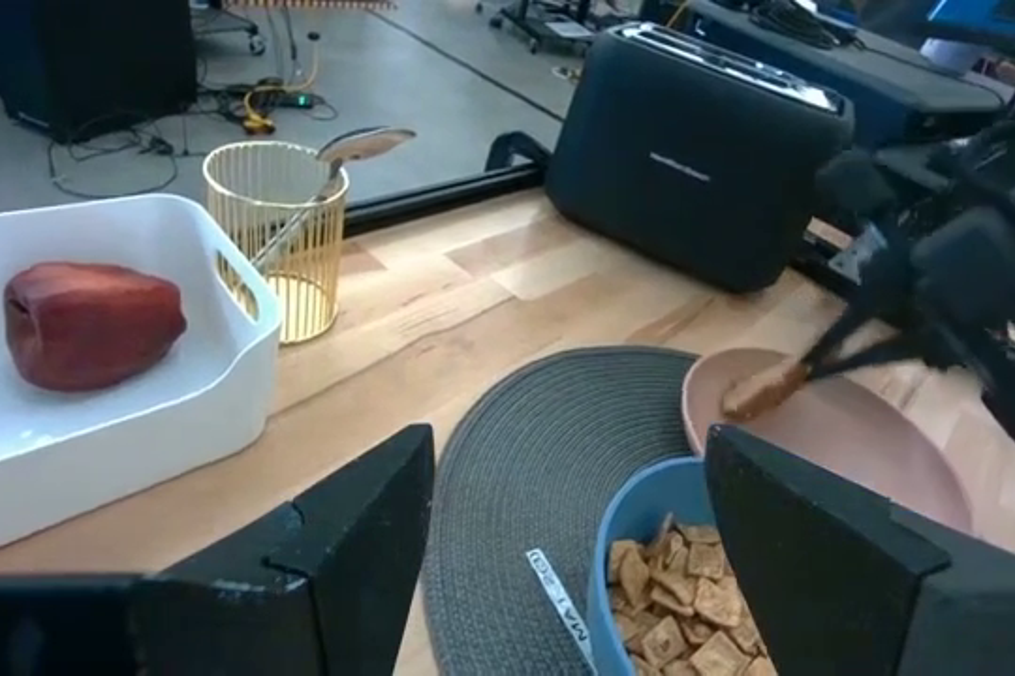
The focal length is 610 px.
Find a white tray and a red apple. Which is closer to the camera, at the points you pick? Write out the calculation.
White tray: at (29, 453), depth ≈ 23.4 cm
Red apple: at (94, 320), depth ≈ 29.4 cm
Depths: 23.4 < 29.4
Closer: white tray
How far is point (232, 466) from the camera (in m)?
0.314
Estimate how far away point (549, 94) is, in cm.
358.9
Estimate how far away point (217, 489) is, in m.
0.302
